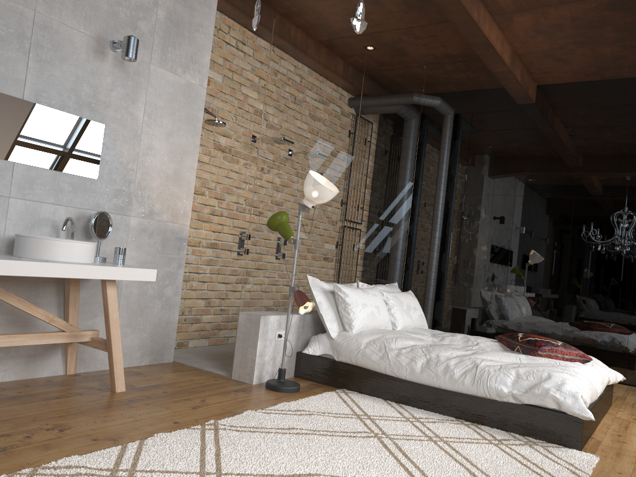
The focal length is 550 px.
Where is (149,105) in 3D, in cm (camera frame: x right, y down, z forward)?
(-124, -98, 405)

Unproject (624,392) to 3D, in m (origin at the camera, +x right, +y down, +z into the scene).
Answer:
(3.01, 1.51, 5.40)

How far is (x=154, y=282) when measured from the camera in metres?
4.20

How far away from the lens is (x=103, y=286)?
3334 millimetres

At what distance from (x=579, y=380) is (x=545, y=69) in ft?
12.9

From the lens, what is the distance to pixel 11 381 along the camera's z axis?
3.33 metres

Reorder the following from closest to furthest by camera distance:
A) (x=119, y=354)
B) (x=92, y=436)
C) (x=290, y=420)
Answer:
(x=92, y=436), (x=290, y=420), (x=119, y=354)

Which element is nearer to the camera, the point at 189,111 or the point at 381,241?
the point at 189,111

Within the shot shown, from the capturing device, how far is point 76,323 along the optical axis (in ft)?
11.9

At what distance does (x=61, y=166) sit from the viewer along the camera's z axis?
11.5ft

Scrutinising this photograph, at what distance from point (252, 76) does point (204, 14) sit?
119 centimetres

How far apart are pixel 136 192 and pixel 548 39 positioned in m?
4.19

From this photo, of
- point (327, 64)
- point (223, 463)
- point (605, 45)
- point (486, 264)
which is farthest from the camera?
point (486, 264)

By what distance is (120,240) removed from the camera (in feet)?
12.9

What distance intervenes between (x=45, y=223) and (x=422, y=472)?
2651mm

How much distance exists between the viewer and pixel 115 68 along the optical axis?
379cm

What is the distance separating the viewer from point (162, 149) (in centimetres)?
418

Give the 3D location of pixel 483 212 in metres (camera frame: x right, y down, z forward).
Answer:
(2.08, -0.32, 6.91)

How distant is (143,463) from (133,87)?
105 inches

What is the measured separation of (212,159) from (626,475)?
4.03 meters

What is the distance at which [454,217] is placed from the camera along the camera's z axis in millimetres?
7108

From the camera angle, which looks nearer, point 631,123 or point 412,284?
point 631,123

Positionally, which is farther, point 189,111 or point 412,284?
point 412,284
